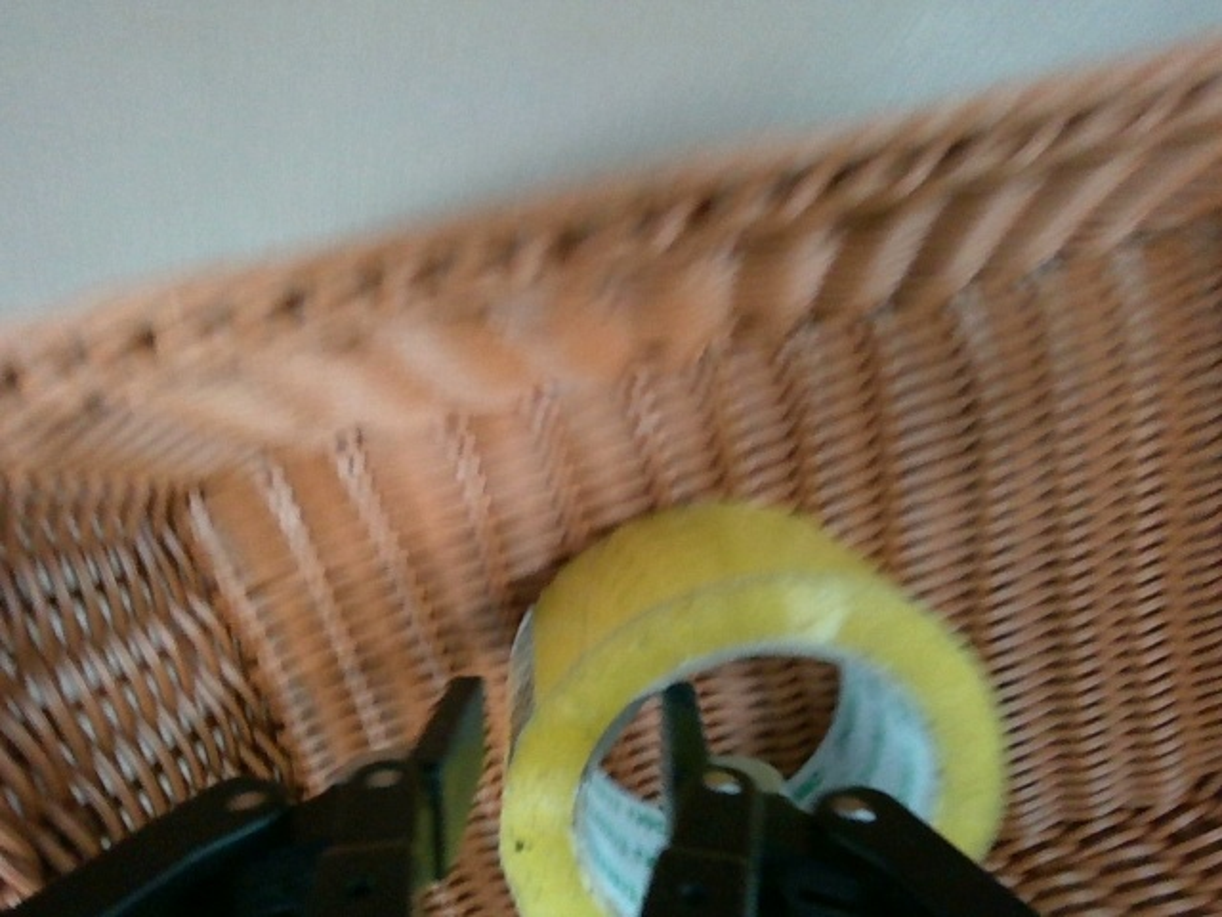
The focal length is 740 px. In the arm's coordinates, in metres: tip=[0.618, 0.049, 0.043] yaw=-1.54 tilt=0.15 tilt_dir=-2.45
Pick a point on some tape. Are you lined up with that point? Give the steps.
Tape: pixel (697, 587)
Where the gripper would land: (570, 746)
Gap right in the image ≈ 0.025 m
Gap up in the image ≈ 0.040 m
Image right, in the arm's axes = (cos(yaw), sin(yaw)) = (cos(-1.54), sin(-1.54)) = (0.031, -1.000)
Image up, in the arm's axes = (-sin(yaw), cos(yaw)) = (1.000, 0.031)
Move = gap right × image right + gap up × image up = 0.025 × (0.031, -1.000) + 0.040 × (1.000, 0.031) = (0.041, -0.024) m
Target = tip + move = (0.618, 0.049) + (0.041, -0.024) = (0.659, 0.025) m
Length of the move = √(0.041² + (-0.024)²) = 0.048 m
Lined up (within 0.02 m)? 0.048 ≥ 0.02, so no
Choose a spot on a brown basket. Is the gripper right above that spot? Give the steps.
Brown basket: pixel (298, 486)
Where the gripper would land: (570, 746)
Gap right in the image ≈ -0.065 m
Gap up in the image ≈ 0.053 m
Image right, in the arm's axes = (cos(yaw), sin(yaw)) = (cos(-1.54), sin(-1.54)) = (0.031, -1.000)
Image up, in the arm's axes = (-sin(yaw), cos(yaw)) = (1.000, 0.031)
Move = gap right × image right + gap up × image up = -0.065 × (0.031, -1.000) + 0.053 × (1.000, 0.031) = (0.051, 0.067) m
Target = tip + move = (0.618, 0.049) + (0.051, 0.067) = (0.669, 0.116) m
Length of the move = √(0.051² + 0.067²) = 0.084 m
Lined up (within 0.02 m)? 0.084 ≥ 0.02, so no
